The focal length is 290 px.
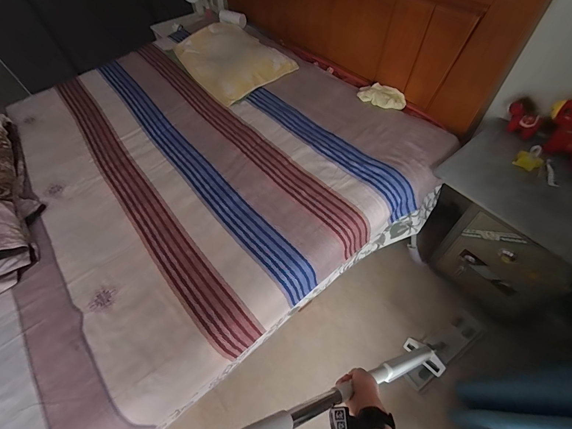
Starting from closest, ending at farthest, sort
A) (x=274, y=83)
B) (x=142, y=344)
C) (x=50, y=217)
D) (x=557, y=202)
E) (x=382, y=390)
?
1. (x=142, y=344)
2. (x=557, y=202)
3. (x=50, y=217)
4. (x=382, y=390)
5. (x=274, y=83)

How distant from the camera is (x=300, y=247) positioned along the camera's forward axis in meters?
0.92

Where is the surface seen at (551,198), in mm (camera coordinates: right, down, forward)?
(870, -51, 941)

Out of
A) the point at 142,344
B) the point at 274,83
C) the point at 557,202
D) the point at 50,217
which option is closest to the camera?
the point at 142,344

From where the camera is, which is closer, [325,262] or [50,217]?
[325,262]

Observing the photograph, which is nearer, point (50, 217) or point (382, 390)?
point (50, 217)

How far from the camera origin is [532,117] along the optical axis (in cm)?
100.7

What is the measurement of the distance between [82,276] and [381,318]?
1.22m

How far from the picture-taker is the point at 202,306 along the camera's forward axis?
0.83 metres

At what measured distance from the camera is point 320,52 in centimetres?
162.6

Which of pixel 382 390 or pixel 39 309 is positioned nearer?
pixel 39 309

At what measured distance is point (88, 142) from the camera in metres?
1.29

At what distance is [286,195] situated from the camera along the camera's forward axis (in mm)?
1031

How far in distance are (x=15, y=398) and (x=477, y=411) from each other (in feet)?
4.15

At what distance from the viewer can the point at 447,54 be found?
1.06 meters

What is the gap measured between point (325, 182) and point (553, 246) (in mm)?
709

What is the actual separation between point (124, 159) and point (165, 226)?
0.43 m

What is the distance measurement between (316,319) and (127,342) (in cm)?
81.5

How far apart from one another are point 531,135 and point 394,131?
1.540 ft

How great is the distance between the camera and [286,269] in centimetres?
87.2

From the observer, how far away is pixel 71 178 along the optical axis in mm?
1170

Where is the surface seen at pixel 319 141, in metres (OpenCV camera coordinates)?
(0.135, -0.297, 1.163)

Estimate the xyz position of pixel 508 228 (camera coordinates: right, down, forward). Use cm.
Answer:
(72.0, 4.6, 93.1)
